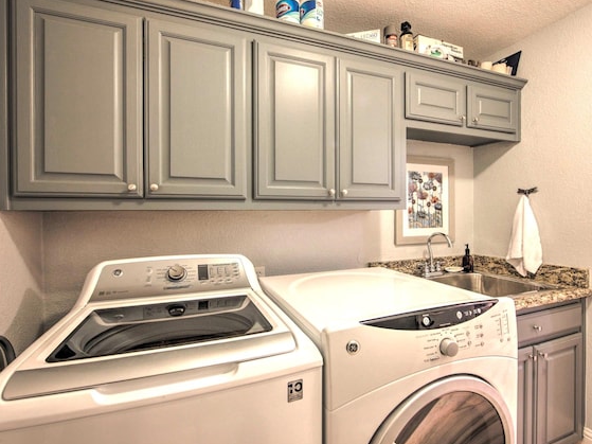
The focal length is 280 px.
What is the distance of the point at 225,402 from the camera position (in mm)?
661

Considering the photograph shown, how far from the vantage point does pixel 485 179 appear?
222 centimetres

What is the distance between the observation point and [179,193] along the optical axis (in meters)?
1.15

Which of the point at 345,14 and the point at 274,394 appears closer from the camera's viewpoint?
the point at 274,394

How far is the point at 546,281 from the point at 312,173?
1665 millimetres

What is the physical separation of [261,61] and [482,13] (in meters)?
1.38

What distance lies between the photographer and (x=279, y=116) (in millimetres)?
1291

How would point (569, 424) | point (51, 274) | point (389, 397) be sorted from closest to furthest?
point (389, 397), point (51, 274), point (569, 424)

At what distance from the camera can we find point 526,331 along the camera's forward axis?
4.85 feet

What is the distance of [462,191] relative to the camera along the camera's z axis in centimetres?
229

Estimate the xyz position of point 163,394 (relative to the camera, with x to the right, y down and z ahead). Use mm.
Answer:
(-288, 374, 609)

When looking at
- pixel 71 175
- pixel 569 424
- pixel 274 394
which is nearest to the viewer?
pixel 274 394

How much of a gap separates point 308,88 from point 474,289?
1.82m

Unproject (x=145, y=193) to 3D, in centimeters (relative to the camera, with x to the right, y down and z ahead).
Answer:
(-60, -11, 111)

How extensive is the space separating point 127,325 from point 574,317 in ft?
7.37

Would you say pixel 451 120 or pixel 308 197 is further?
pixel 451 120

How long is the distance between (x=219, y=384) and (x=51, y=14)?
1.35 metres

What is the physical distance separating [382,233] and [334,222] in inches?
15.9

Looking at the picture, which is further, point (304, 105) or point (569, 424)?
point (569, 424)

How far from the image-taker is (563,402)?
1.61 m

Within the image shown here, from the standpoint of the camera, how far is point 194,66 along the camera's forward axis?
115 centimetres

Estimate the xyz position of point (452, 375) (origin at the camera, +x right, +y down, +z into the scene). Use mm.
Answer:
(514, 505, 957)

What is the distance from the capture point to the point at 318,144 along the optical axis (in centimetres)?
137
